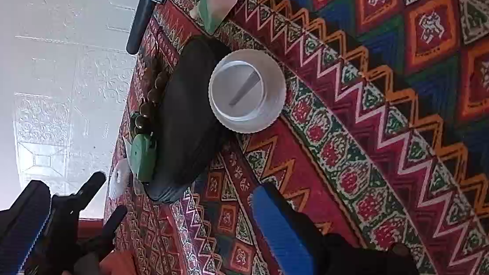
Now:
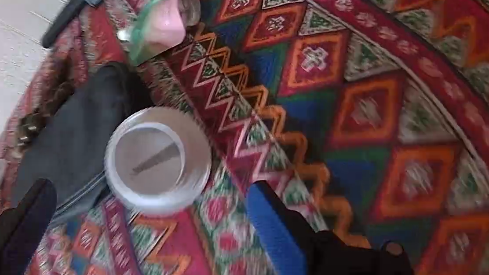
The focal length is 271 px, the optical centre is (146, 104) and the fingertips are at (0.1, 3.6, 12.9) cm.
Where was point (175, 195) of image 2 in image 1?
[266, 107]
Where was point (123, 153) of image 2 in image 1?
[219, 94]
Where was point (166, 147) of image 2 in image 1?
[249, 76]
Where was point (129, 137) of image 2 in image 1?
[222, 80]
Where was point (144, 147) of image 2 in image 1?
[233, 83]
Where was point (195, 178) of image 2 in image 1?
[277, 92]
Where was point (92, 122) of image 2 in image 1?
[192, 87]
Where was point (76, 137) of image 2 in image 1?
[183, 104]
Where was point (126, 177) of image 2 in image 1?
[227, 110]
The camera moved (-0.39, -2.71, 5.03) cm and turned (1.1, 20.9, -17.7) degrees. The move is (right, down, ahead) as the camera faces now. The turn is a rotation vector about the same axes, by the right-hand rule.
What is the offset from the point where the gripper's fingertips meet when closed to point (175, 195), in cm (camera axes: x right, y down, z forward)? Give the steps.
Same point in image 1: (266, 107)
Lens distortion: small
Without the rotation = (266, 107) rotated by (-1.1, -20.9, 17.7) degrees = (155, 131)
Disparity in y = 131 − 195 = -64 px
Pixels from centre = 131 − 104 = 27 px
Depth = (focal length × move down − pixels from centre × move ahead) ÷ disparity = (271 × (-2.71) − 27 × 5.03) ÷ (-64) = (-734.41 − 135.81) ÷ (-64) = -870.22 ÷ (-64) = 13.6 cm
Right of the camera = (x − centre x) × depth ÷ focal length = (175 − 146) × 13.6 ÷ 271 = 1.5 cm
Down from the camera = (y − centre y) × depth ÷ focal length = (195 − 104) × 13.6 ÷ 271 = 4.6 cm
From the fingertips = (right, down, depth) − fingertips = (1.5, 4.6, 13.6) − (0.1, 3.6, 12.9) = (1.4, 1.0, 0.7) cm
If I closed now, would that point be between the fingertips? maybe
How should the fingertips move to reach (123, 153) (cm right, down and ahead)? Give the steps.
Same point in image 1: (219, 94)
Lens distortion: small
Without the rotation = (219, 94) rotated by (-1.1, -20.9, 17.7) degrees = (119, 106)
Disparity in y = 106 − 153 = -47 px
Pixels from centre = 106 − 104 = 2 px
Depth = (focal length × move down − pixels from centre × move ahead) ÷ disparity = (271 × (-2.71) − 2 × 5.03) ÷ (-47) = (-734.41 − 10.06) ÷ (-47) = -744.47 ÷ (-47) = 15.8 cm
Right of the camera = (x − centre x) × depth ÷ focal length = (123 − 146) × 15.8 ÷ 271 = -1.3 cm
Down from the camera = (y − centre y) × depth ÷ focal length = (153 − 104) × 15.8 ÷ 271 = 2.9 cm
From the fingertips = (right, down, depth) − fingertips = (-1.3, 2.9, 15.8) − (0.1, 3.6, 12.9) = (-1.4, -0.7, 2.9) cm
If I closed now, would that point be between the fingertips? no
